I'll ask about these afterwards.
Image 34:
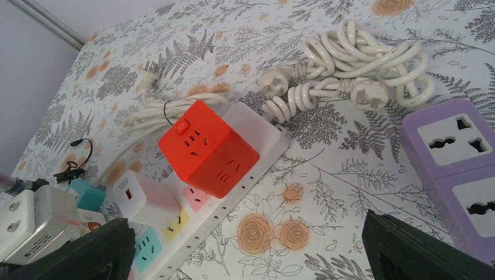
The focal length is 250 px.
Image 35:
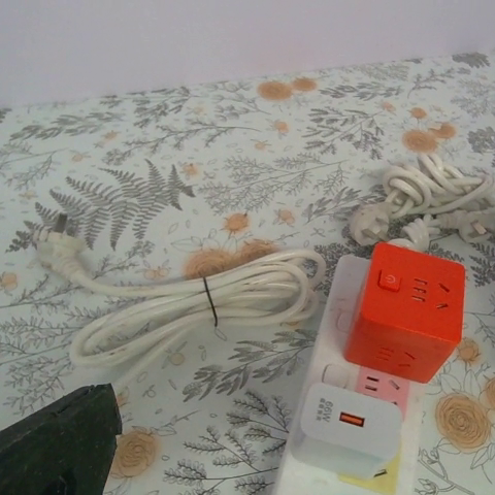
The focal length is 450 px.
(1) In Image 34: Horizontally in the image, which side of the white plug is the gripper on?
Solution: right
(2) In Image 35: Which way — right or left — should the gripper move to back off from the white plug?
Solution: left
